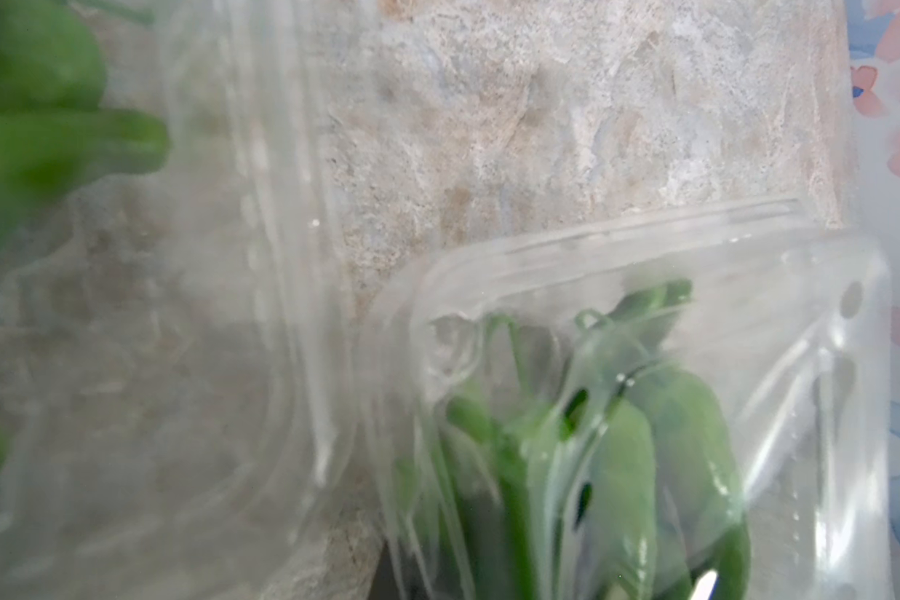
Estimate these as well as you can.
Q: Is the container seen at (x=144, y=345) left or right of the gripper, and by how much? [centimeters] Roughly is fine.
A: left by 5 centimetres
Q: What is the projected distance from the fingertips to the container seen at (x=144, y=345) along the approach direction? [centimeters] Roughly is fine.
A: about 2 centimetres
Q: In the tool frame, what's the up-or-down component of the offset to the container seen at (x=144, y=345) from the tool axis? [centimeters] Roughly is fine.
A: up by 3 centimetres
